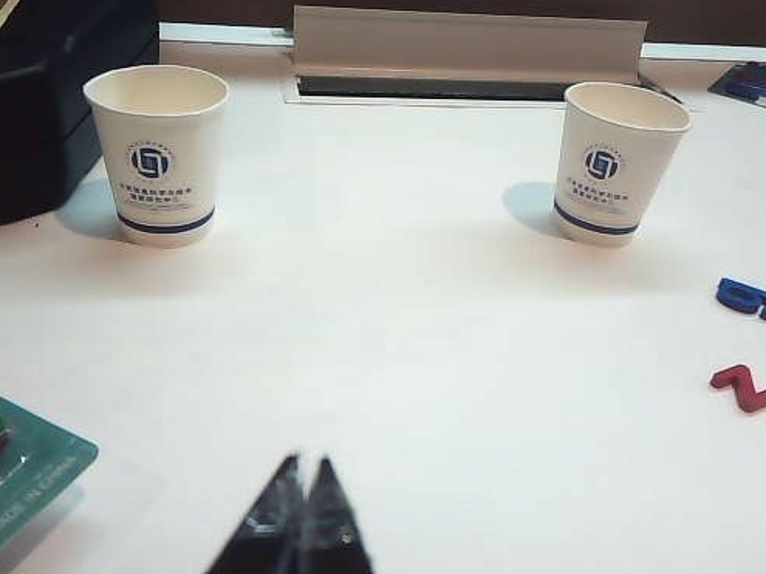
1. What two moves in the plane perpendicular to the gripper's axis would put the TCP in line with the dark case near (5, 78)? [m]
left 0.186 meters; down 0.042 meters
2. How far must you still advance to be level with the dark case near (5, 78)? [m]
0.289 meters
